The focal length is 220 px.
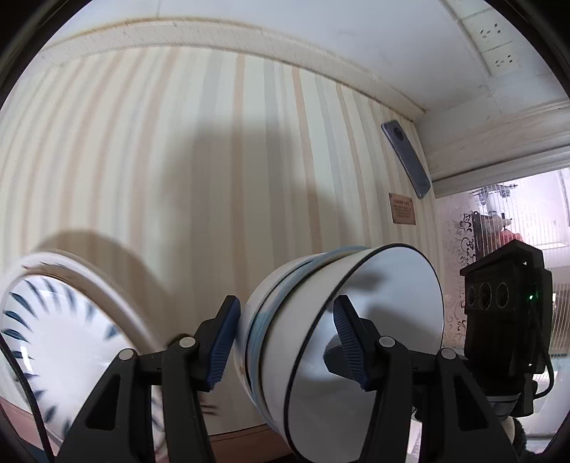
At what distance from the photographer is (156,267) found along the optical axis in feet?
0.53

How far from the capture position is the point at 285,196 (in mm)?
225

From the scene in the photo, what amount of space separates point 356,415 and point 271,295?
0.10 m

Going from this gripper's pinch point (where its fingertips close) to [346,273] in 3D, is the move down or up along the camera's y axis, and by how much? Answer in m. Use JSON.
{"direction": "up", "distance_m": 0.023}

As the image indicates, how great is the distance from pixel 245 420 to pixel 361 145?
39.2 cm

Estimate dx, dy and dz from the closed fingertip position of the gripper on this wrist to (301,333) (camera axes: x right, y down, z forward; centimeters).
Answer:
(0.5, -0.4, -6.2)

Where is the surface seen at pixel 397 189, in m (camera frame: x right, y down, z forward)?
(0.183, -0.087, 0.321)

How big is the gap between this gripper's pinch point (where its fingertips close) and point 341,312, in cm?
3.9

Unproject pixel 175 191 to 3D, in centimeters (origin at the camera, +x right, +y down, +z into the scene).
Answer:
(-10.0, -4.6, 17.4)

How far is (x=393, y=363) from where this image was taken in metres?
0.06

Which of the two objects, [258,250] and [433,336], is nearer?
[433,336]

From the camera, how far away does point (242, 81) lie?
21.4 cm

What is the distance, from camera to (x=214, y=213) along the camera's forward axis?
0.624 ft

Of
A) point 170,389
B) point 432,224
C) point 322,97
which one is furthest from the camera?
point 432,224

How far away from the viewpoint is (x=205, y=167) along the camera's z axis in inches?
7.45

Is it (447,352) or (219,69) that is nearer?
(447,352)

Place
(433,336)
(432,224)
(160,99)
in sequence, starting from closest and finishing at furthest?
(433,336)
(160,99)
(432,224)

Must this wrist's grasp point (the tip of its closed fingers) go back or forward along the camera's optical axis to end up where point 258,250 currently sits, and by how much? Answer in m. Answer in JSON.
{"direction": "forward", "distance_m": 0.075}

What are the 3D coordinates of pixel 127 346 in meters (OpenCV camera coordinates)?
(-0.113, 0.074, 0.111)

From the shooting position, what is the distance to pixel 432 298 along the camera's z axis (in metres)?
0.12

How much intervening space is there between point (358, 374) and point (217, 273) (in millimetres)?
148

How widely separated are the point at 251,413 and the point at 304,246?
0.20 metres

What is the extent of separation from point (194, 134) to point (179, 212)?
0.08m

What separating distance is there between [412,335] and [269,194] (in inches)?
7.11

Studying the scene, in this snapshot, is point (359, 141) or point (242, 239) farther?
point (359, 141)

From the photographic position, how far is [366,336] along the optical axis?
8.1 centimetres

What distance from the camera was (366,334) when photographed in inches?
3.21
